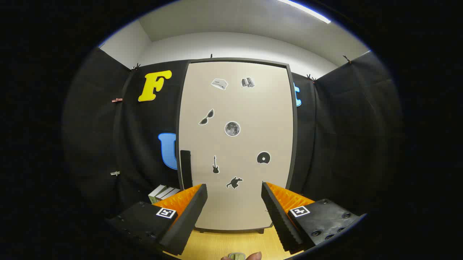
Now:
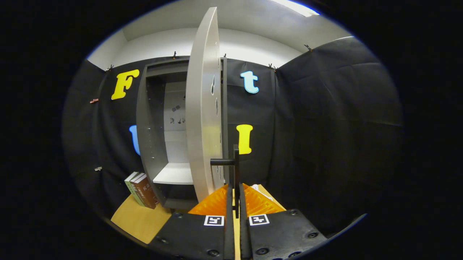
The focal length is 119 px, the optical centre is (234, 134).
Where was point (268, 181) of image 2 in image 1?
hidden
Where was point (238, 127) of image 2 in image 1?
hidden
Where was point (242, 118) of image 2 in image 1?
hidden
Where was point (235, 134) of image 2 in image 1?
hidden
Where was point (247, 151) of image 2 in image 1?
hidden
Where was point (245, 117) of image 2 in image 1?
hidden
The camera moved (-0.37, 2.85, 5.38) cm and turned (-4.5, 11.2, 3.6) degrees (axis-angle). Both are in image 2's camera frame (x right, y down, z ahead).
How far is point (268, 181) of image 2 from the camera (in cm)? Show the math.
Match in image 1: hidden, so can't triangulate
Depth ≈ 135.3 cm
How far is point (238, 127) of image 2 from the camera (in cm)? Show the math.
Match in image 1: hidden, so can't triangulate
Depth ≈ 120.8 cm
